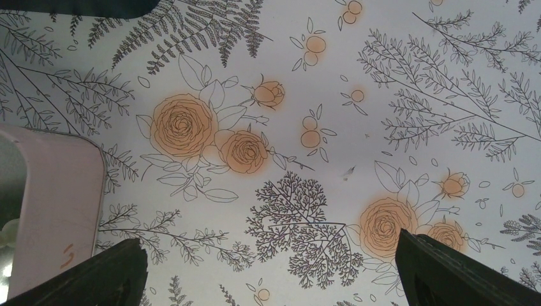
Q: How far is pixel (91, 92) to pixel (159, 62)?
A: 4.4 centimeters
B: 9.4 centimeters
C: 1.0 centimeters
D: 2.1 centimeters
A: A
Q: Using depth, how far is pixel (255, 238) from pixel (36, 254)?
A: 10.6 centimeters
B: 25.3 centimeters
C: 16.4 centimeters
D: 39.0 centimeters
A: A
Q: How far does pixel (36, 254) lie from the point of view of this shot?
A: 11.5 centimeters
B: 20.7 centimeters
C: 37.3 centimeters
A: A
